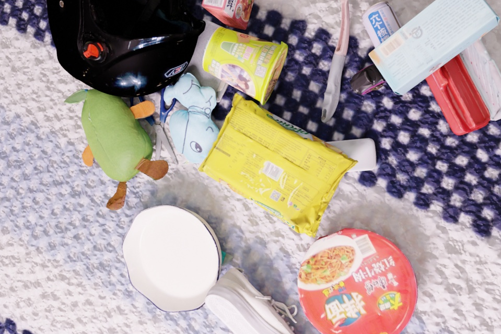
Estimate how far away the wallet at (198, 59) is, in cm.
89.3
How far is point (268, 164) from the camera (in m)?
0.78
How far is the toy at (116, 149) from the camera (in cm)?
91.8
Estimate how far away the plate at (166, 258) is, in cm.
89.3
